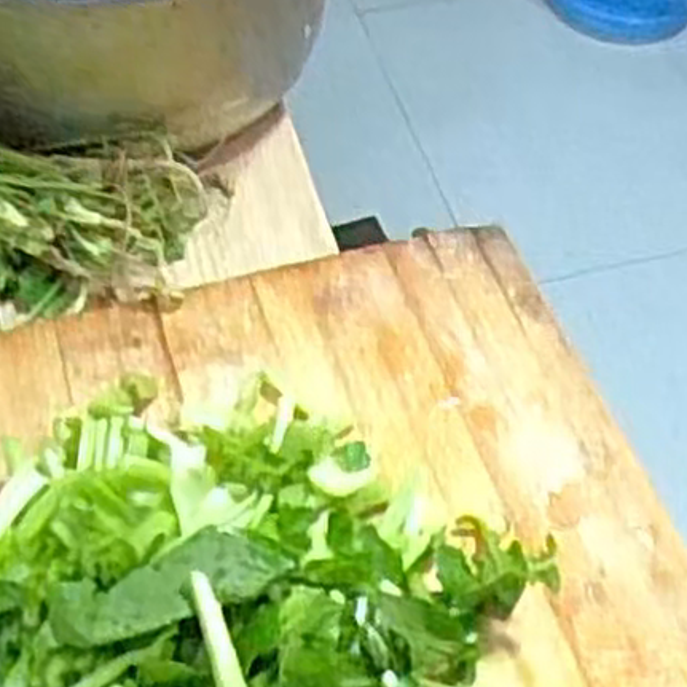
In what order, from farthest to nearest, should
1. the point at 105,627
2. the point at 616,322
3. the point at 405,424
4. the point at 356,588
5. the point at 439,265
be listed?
the point at 616,322
the point at 439,265
the point at 405,424
the point at 356,588
the point at 105,627

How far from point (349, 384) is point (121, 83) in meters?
0.180

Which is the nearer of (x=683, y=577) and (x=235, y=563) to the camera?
(x=235, y=563)

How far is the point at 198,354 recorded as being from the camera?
19.68 inches

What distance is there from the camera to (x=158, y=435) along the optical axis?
1.504 ft

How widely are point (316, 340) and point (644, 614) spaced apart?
178mm

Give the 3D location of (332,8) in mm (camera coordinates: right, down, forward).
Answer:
(-17, -500, 1669)

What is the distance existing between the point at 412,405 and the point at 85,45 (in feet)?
0.712

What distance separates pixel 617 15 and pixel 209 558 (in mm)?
1547

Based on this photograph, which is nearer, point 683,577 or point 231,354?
point 683,577

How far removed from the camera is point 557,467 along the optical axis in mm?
473

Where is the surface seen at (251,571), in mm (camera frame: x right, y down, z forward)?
(-31, 76, 394)

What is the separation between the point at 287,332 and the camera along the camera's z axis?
1.671 ft

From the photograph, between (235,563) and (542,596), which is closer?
(235,563)

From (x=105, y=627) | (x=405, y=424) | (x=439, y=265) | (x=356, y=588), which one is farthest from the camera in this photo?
(x=439, y=265)

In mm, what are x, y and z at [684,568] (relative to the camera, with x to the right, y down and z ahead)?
(134, 88, 451)

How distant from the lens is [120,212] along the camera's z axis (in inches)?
20.60

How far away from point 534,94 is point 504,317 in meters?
1.242

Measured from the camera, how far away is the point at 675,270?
1.505 metres

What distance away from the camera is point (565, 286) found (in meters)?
1.488

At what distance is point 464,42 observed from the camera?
1.716 metres

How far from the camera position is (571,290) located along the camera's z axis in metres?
1.494

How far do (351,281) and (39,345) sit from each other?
14.0 centimetres
